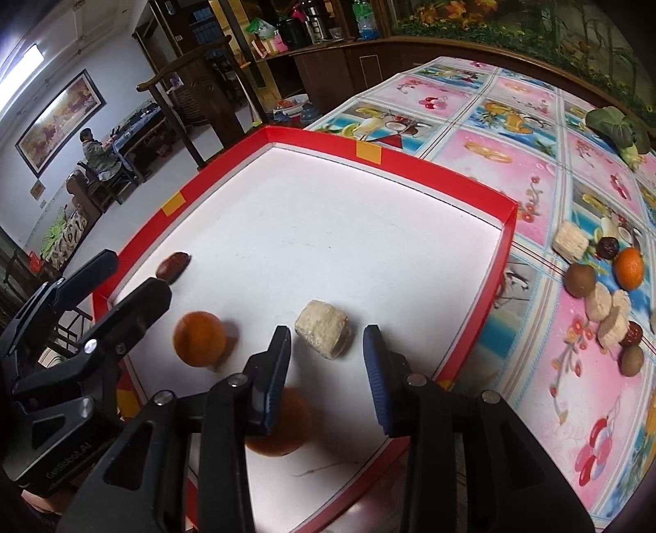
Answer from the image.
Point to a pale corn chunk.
column 324, row 334
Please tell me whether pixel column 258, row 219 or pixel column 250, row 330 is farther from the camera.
pixel column 258, row 219
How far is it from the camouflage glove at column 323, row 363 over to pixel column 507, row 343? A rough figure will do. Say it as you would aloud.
no camouflage glove in view
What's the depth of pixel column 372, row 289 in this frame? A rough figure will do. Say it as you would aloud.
six inches
